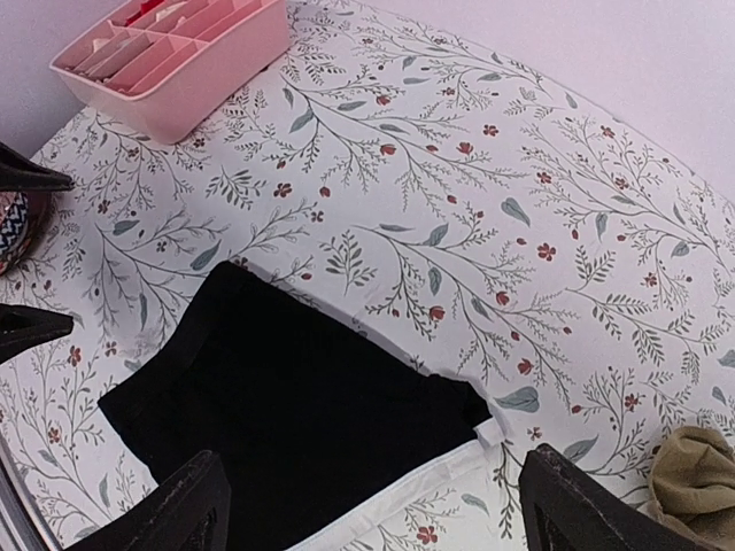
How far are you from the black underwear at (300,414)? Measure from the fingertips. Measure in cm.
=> 16.9 centimeters
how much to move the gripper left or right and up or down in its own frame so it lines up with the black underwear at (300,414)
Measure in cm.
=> left: 4.8 centimeters, down: 10.6 centimeters
